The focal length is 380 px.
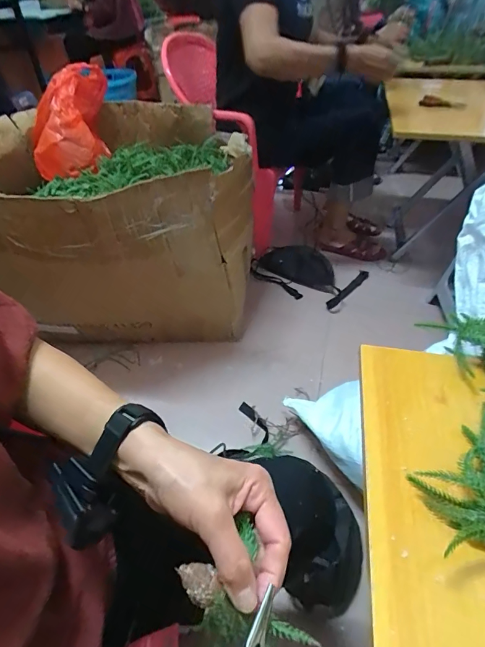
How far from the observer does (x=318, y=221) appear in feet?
4.868

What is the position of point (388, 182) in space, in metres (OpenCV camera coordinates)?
(0.738, -0.710, 1.909)

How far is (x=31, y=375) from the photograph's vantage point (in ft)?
1.088

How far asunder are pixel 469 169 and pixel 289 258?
1.000 m

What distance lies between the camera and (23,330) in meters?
0.339

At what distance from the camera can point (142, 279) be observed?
35.17 inches

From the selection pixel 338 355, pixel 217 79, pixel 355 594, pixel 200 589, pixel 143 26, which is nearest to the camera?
pixel 200 589

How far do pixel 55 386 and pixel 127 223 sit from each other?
0.521 meters

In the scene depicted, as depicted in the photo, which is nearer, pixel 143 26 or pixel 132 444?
pixel 132 444

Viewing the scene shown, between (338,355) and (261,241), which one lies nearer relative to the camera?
(338,355)

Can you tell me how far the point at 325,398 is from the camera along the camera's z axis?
0.870m

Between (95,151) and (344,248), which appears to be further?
(344,248)

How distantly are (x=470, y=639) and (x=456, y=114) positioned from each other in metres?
1.316

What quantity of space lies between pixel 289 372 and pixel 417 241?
768mm

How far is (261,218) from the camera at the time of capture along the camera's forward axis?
4.827ft

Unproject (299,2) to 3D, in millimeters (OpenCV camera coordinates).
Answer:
(160, -895, 1057)

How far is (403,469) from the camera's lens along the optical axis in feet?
1.090

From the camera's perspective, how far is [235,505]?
26.2 centimetres

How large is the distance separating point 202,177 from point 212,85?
63.8 cm

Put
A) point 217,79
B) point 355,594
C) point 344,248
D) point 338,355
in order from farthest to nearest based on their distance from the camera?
point 344,248, point 217,79, point 338,355, point 355,594

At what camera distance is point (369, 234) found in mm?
1564

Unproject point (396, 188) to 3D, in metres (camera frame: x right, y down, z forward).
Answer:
(0.772, -0.675, 1.901)

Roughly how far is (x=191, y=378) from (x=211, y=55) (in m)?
1.005
